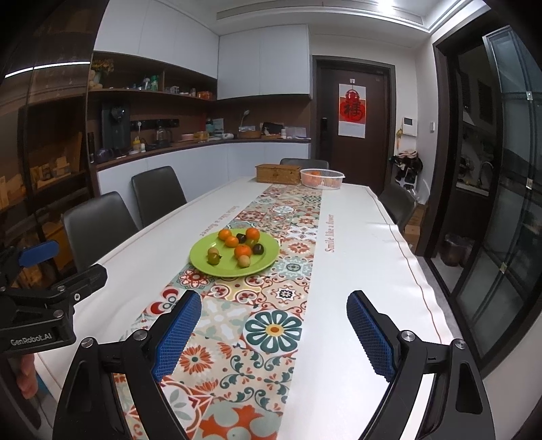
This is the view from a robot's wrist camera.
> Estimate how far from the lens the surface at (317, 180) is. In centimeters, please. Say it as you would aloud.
One hundred nine centimetres.
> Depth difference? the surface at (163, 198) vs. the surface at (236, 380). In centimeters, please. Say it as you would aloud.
Ninety-seven centimetres.
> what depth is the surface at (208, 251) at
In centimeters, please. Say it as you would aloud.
Forty-nine centimetres.
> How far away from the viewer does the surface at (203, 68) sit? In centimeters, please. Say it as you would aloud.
One hundred fifty-four centimetres.
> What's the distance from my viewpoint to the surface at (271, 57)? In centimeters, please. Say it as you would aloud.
One hundred fifty-nine centimetres.
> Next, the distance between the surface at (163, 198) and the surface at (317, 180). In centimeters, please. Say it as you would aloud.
Ninety-five centimetres.
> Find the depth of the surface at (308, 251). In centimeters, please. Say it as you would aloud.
Fifty-three centimetres.
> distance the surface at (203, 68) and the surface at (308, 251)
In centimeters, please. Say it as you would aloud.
Two hundred fourteen centimetres.
